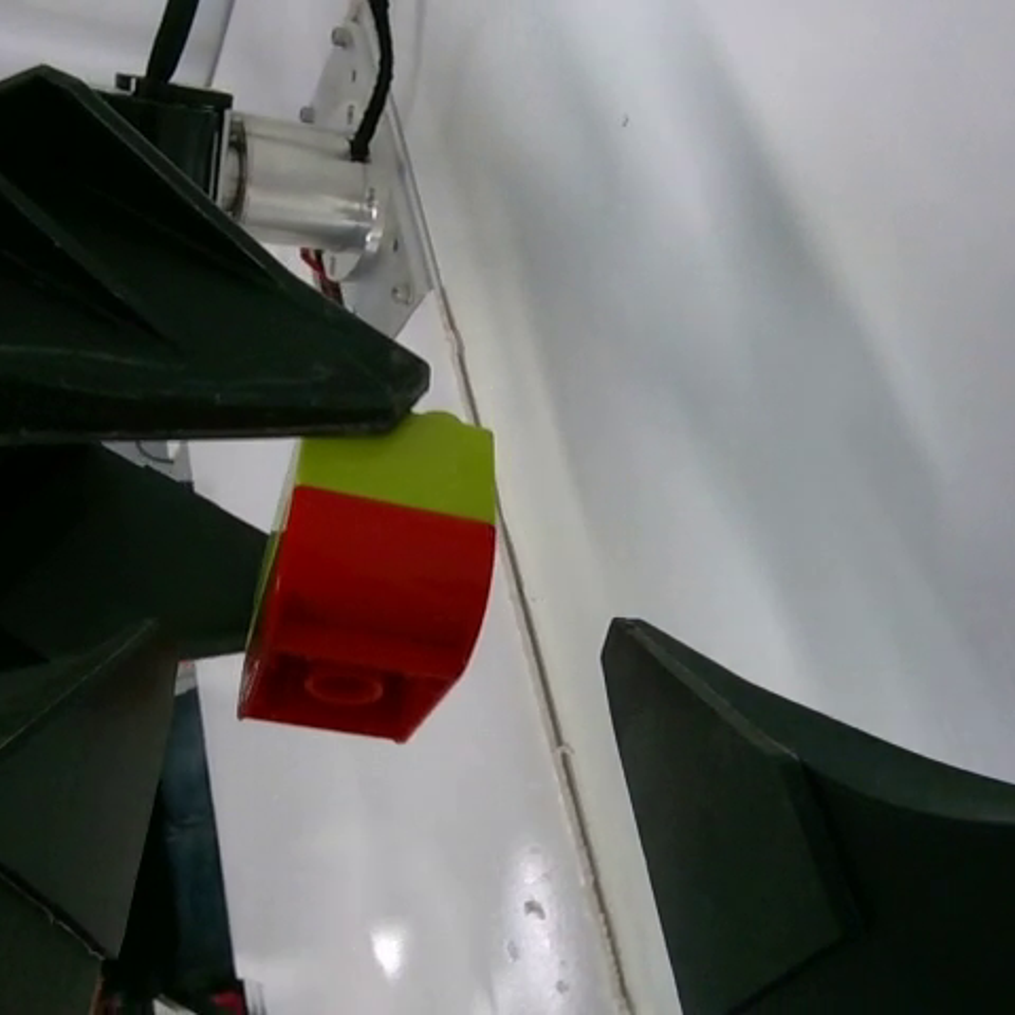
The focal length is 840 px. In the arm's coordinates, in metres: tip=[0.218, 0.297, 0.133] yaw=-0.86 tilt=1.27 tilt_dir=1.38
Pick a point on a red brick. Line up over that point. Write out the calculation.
Red brick: pixel (358, 603)
Going straight down, the gripper lands at: (889, 595)
Gap right in the image: about 0.021 m, after correcting for the viewing angle (in raw pixels, the point is left of the landing spot)
Gap up in the image: about 0.009 m
Image right, in the arm's axes = (cos(yaw), sin(yaw)) = (cos(-0.86), sin(-0.86)) = (0.652, -0.758)
Image up, in the arm's axes = (-sin(yaw), cos(yaw)) = (0.758, 0.652)
Move = gap right * image right + gap up * image up = 0.021 * (0.652, -0.758) + 0.009 * (0.758, 0.652) = (0.021, -0.010) m
New position = tip + move = (0.218, 0.297) + (0.021, -0.010) = (0.239, 0.287) m
Length of the move = sqrt(0.021^2 + (-0.010)^2) = 0.023 m
Lined up before the move (within 0.02 m)? 0.023 >= 0.02, so no
